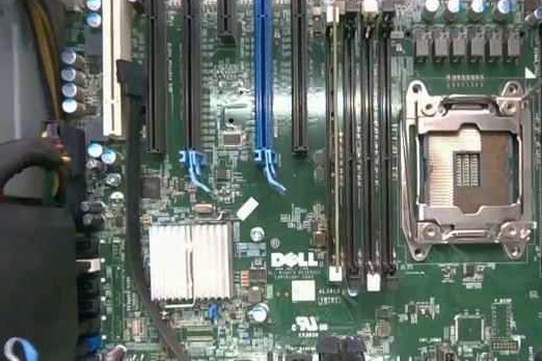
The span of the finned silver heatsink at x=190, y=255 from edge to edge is 4.5 centimeters.
